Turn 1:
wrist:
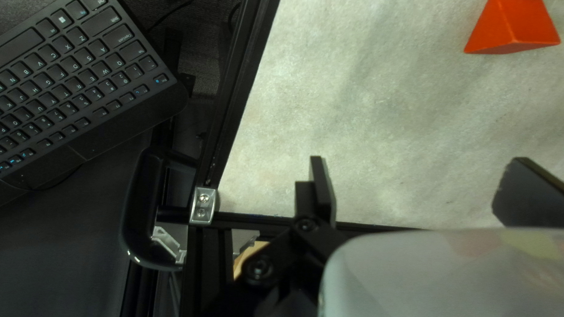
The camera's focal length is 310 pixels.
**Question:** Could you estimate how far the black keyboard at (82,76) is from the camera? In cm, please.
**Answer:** 35.4

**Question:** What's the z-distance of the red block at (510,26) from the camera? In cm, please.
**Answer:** 20.2

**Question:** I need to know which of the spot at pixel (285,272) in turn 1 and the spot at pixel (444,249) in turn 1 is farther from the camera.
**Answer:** spot at pixel (285,272) in turn 1

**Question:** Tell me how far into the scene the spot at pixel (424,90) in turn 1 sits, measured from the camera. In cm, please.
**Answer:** 25.8

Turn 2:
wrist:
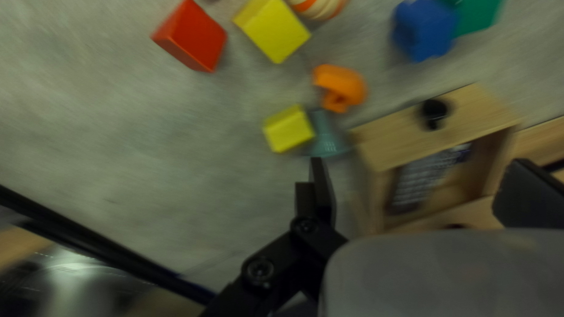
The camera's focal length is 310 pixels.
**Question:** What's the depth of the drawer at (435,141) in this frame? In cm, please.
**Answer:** 30.4

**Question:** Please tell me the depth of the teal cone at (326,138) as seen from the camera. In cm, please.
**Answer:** 31.8

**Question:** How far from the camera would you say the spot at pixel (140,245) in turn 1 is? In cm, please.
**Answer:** 29.3

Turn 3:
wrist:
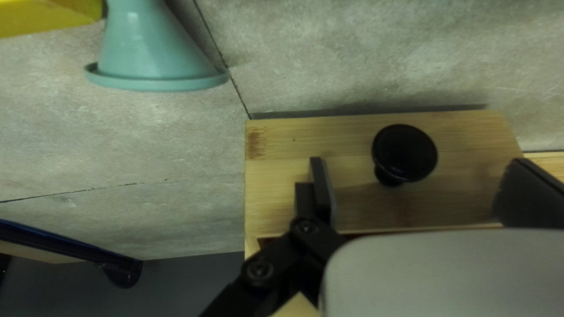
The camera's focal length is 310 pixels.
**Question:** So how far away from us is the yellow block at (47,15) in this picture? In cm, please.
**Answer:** 9.1

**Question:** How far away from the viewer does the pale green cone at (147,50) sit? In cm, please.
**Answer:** 10.5

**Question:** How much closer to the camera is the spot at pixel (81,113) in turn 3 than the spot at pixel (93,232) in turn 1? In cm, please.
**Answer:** 42.8

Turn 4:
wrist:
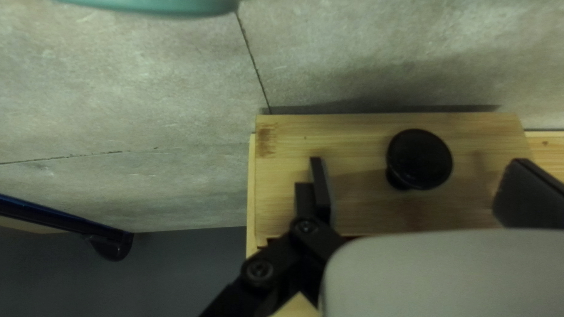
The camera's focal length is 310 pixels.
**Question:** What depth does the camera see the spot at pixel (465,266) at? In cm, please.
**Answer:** 7.1

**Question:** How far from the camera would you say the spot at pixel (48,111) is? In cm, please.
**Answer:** 18.6

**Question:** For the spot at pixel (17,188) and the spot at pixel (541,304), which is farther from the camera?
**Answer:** spot at pixel (17,188)

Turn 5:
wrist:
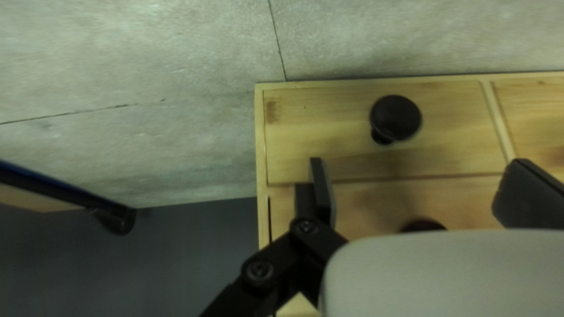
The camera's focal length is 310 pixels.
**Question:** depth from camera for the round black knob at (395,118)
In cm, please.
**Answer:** 18.4

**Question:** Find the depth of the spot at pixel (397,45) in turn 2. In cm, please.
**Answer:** 29.5

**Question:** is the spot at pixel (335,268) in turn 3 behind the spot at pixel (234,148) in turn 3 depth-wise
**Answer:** nope

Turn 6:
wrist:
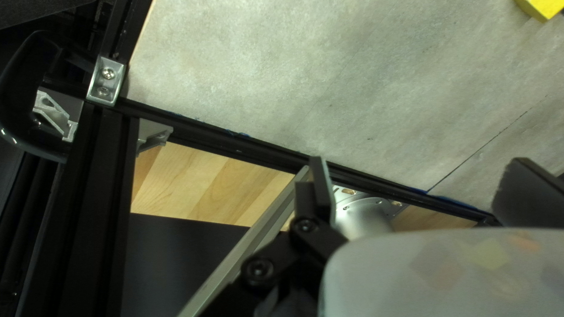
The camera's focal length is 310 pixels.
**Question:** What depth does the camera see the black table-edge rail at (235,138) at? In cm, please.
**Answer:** 31.0

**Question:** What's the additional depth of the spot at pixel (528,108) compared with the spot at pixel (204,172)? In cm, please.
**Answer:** 7.4

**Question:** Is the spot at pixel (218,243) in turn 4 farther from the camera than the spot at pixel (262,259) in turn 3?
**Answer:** yep

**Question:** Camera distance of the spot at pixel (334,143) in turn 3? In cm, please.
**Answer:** 17.9

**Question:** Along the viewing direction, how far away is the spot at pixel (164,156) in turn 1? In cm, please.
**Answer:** 39.5

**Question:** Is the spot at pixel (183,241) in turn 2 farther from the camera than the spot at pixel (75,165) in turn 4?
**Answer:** yep

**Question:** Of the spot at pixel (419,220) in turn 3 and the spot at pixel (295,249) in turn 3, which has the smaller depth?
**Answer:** spot at pixel (295,249) in turn 3

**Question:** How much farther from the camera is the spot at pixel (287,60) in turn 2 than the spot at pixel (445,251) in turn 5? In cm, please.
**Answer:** 20.2

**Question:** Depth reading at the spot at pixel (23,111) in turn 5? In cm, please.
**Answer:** 23.9

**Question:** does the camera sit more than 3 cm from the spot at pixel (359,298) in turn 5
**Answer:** yep

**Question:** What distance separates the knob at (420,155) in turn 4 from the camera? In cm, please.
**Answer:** 16.0

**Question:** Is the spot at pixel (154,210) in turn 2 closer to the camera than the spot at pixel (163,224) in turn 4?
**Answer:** yep

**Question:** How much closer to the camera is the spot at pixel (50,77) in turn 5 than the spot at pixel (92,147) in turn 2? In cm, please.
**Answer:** 8.8

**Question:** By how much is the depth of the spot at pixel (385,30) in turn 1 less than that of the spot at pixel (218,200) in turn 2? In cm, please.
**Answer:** 17.3

